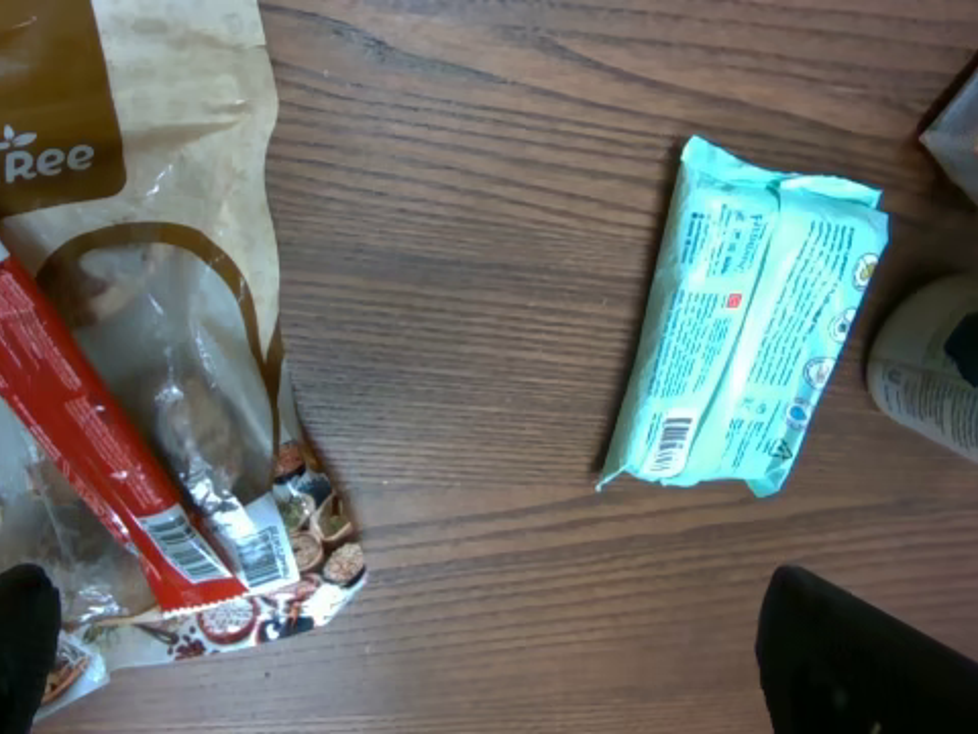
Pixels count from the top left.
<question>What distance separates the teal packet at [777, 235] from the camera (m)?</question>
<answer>0.218</answer>
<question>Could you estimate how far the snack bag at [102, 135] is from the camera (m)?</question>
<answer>0.177</answer>
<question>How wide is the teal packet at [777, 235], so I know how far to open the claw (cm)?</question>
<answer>7.1</answer>
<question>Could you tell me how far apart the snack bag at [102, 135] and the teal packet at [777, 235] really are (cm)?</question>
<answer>21.0</answer>
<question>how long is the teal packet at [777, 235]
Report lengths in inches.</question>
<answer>4.6</answer>
